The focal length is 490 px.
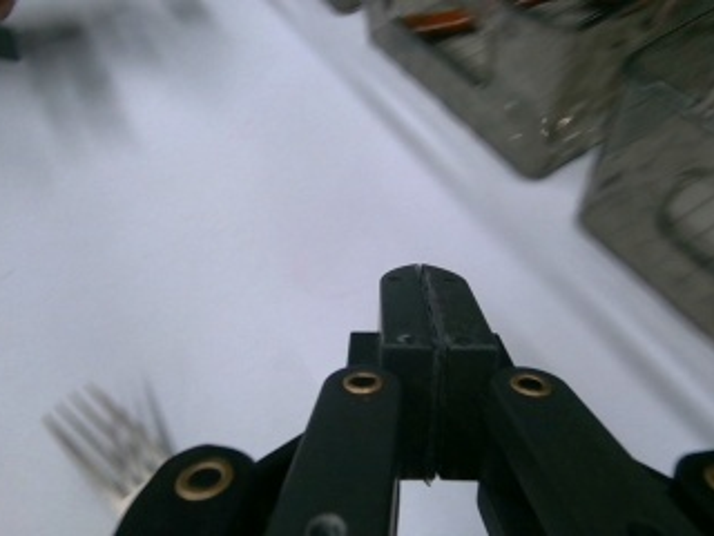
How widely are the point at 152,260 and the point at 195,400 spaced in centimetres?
7.5

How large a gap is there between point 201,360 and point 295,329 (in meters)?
0.040

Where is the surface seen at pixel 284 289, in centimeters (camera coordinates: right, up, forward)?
(-3.1, -0.9, 20.9)

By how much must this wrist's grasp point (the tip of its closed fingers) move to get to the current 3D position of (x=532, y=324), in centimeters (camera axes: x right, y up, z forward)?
(5.5, -1.5, 7.2)

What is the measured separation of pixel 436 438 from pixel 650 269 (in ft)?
0.477

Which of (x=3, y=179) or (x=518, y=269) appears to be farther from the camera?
(x=3, y=179)

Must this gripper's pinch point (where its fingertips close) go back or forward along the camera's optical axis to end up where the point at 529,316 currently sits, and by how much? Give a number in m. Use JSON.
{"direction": "forward", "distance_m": 0.074}

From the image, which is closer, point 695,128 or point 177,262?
point 695,128

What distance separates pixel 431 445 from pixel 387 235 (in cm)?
14.5

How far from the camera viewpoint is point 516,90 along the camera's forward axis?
194 millimetres

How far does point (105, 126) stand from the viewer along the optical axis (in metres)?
0.286

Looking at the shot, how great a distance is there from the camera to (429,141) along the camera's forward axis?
0.789 ft

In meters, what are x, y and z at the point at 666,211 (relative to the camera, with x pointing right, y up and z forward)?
(0.105, 0.019, 0.161)

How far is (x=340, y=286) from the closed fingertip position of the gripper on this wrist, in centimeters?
9.5

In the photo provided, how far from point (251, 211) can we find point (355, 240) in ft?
0.182

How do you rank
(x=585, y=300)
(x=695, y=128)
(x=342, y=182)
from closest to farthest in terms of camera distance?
(x=695, y=128) < (x=585, y=300) < (x=342, y=182)

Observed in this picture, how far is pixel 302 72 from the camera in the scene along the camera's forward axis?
0.284 m

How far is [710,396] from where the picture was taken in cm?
16.2

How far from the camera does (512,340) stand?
0.598 feet

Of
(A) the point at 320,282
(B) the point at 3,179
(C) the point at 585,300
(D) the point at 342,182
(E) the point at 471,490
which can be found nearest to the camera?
(E) the point at 471,490

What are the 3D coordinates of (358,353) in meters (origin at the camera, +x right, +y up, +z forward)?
(0.000, -0.016, 0.088)

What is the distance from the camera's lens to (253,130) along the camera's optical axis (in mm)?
264

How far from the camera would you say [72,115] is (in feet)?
0.974

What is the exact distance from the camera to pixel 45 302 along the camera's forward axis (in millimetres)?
225

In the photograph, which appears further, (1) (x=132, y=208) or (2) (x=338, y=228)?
(1) (x=132, y=208)

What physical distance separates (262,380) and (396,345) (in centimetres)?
12.5

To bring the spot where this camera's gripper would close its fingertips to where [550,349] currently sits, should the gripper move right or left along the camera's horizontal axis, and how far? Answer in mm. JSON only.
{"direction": "right", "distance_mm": 60}
